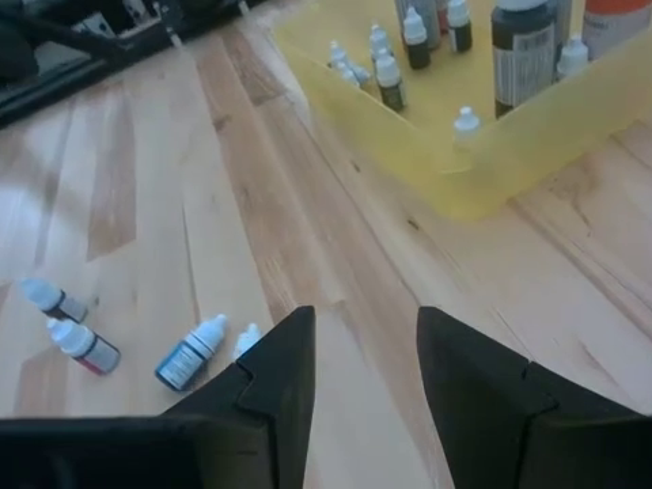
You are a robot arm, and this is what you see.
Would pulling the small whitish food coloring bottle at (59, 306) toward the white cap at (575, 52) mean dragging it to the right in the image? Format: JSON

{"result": "yes"}

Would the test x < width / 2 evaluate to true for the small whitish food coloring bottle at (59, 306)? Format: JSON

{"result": "yes"}

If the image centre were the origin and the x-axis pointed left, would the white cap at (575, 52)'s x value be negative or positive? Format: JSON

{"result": "negative"}

